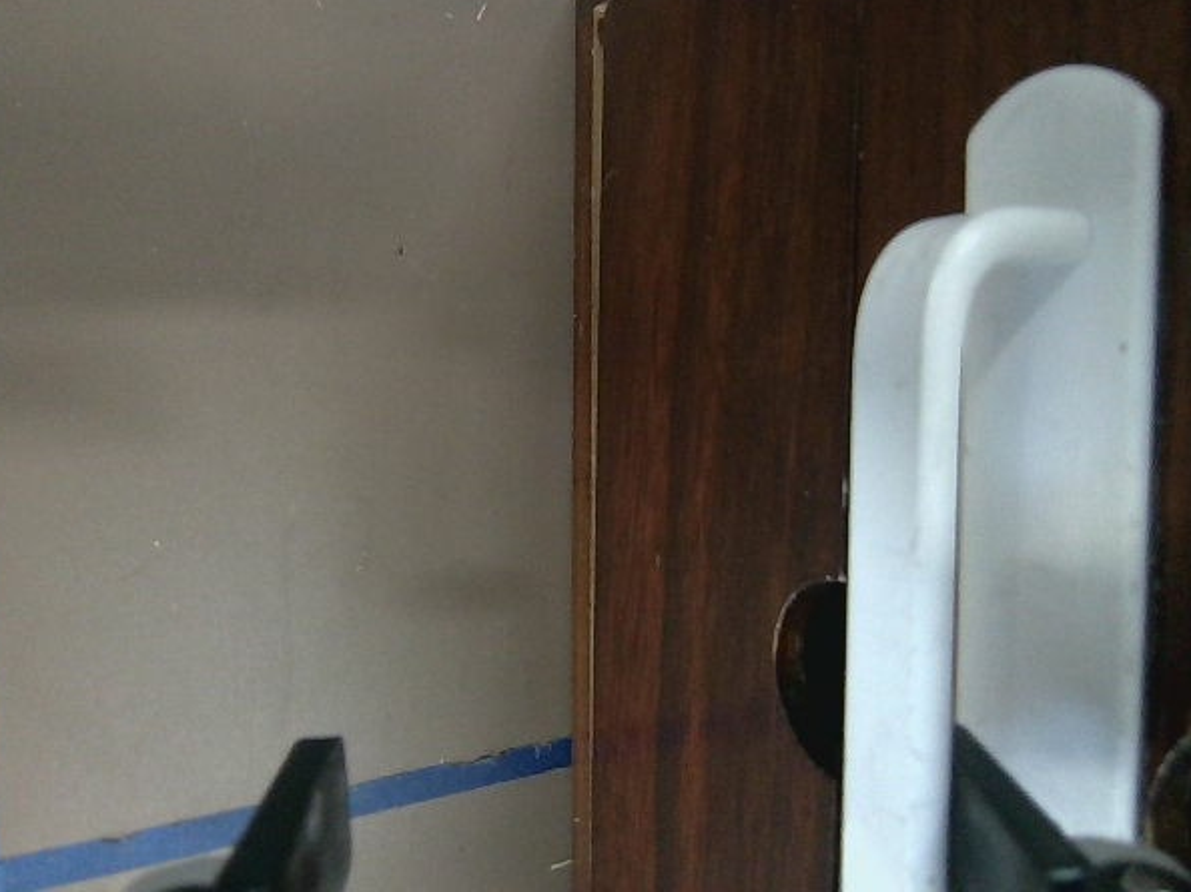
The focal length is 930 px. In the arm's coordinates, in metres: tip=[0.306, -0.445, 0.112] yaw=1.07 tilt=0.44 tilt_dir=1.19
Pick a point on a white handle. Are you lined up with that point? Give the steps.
White handle: pixel (911, 630)
Going straight down, the gripper lands at: (422, 600)
Gap right in the image ~ 0.014 m
Gap up in the image ~ 0.032 m (measured parallel to the ground, though from here the point appears below the landing spot)
Image right, in the arm's axes = (cos(yaw), sin(yaw)) = (cos(1.07), sin(1.07)) = (0.480, 0.877)
Image up, in the arm's axes = (-sin(yaw), cos(yaw)) = (-0.877, 0.480)
Move = gap right * image right + gap up * image up = 0.014 * (0.480, 0.877) + 0.032 * (-0.877, 0.480) = (-0.021, 0.028) m
Target = tip + move = (0.306, -0.445) + (-0.021, 0.028) = (0.285, -0.417) m
Distance to move = sqrt((-0.021)**2 + 0.028**2) = 0.035 m
Lined up (within 0.02 m)? 0.035 >= 0.02, so no
